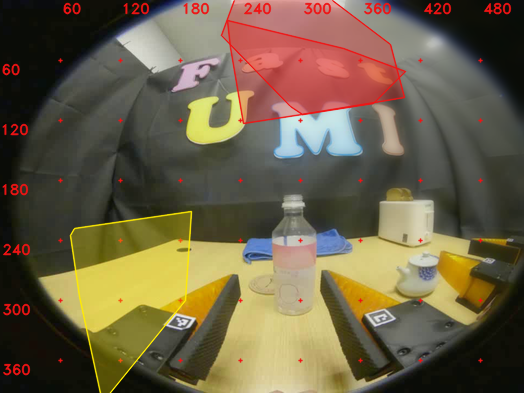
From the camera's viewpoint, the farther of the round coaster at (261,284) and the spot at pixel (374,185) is the spot at pixel (374,185).
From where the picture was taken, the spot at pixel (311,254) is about 21 cm away.
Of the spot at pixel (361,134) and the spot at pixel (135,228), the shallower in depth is the spot at pixel (361,134).
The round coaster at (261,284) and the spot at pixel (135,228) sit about 81 cm from each other.
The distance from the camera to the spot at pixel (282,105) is 69 cm.
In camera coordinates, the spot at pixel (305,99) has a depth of 69 cm.
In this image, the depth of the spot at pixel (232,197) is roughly 71 cm.
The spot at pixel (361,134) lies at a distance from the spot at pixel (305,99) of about 32 cm.
